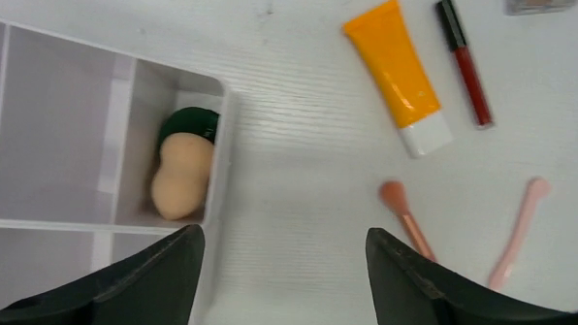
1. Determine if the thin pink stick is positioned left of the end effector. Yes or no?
no
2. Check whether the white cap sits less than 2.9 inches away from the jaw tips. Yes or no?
no
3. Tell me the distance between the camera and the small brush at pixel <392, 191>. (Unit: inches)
11.8 inches
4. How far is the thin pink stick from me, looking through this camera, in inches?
12.2 inches
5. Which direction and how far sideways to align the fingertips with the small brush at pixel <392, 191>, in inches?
3.1 inches right
